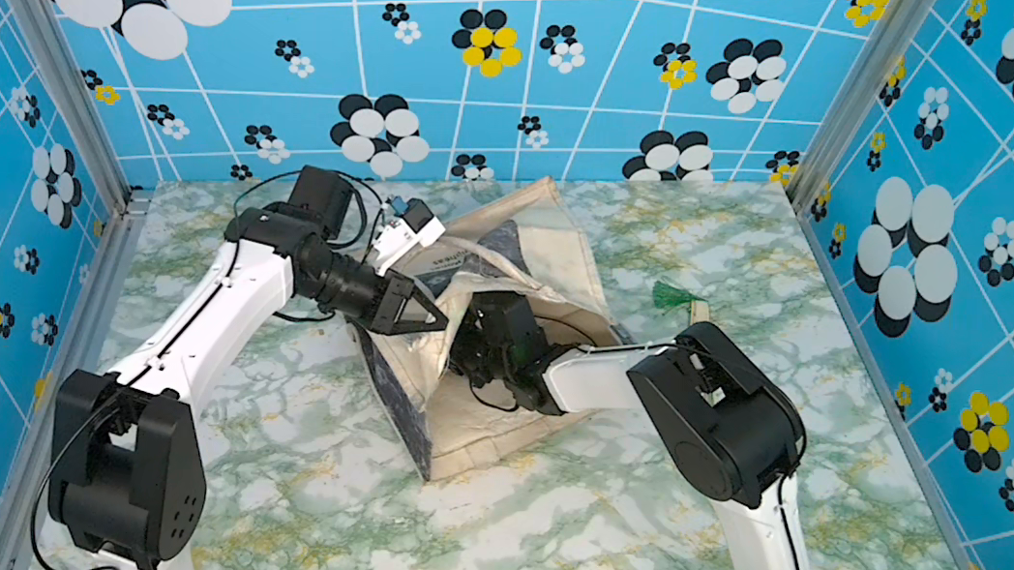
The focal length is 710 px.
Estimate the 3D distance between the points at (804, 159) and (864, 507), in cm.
58.1
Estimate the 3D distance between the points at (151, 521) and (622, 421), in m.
0.663
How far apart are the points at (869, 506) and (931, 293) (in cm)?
30.5
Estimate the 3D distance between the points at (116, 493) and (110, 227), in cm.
85.3
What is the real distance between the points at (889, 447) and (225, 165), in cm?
107.5
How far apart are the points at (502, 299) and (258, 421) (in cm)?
38.0
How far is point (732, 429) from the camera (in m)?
0.574
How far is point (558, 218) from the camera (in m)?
0.986
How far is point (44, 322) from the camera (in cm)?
105.1
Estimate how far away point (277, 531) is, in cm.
87.2
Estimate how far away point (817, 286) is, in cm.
111.1
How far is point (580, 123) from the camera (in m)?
1.164
